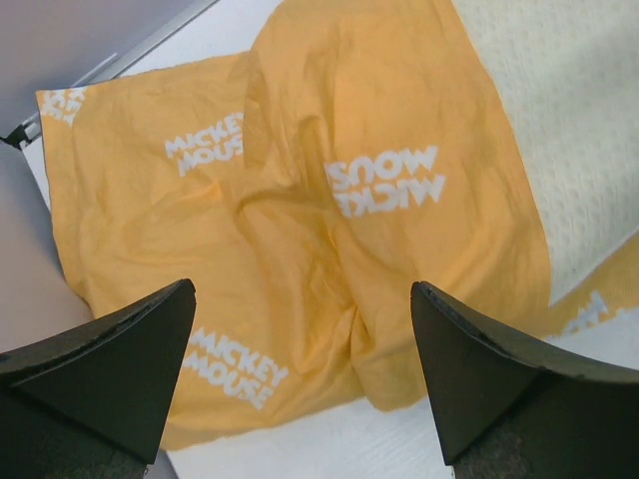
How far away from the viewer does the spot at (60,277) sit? Looks like 49.9 centimeters.
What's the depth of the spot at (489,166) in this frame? About 33.8 centimeters.
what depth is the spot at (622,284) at 37.7 centimeters.
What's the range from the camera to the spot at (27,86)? Looks like 53.0 centimeters.
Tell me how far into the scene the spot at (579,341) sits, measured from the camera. Somewhere near 37.9 centimeters.
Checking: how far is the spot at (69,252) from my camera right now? 50.3 centimeters, roughly.
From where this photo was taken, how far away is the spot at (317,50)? 37.4 centimeters from the camera.
